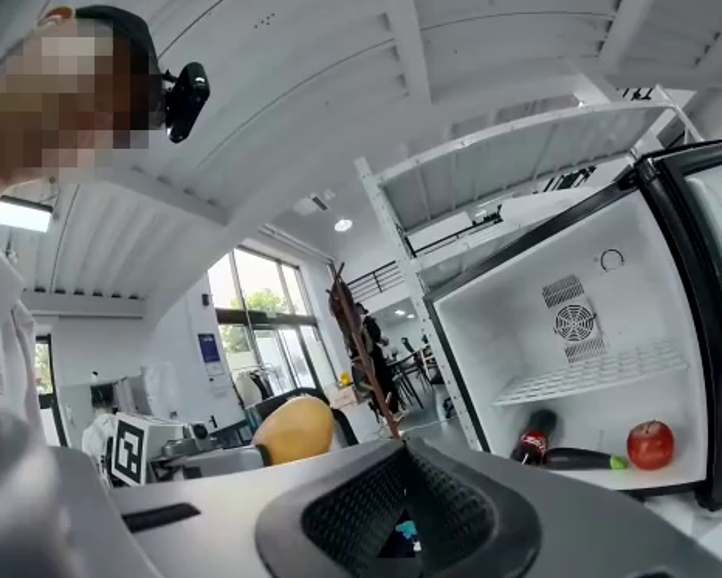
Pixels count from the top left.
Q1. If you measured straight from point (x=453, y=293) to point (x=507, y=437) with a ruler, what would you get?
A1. Close to 33.6 cm.

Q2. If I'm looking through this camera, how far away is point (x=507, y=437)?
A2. 36.8 cm.

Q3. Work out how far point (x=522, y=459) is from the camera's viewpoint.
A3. I'd estimate 30.7 cm.

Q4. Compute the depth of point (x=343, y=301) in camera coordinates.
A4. The depth is 117.6 cm.

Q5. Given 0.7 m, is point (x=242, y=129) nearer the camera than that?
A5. No

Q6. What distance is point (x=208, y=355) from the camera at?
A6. It's roughly 317.9 cm from the lens.

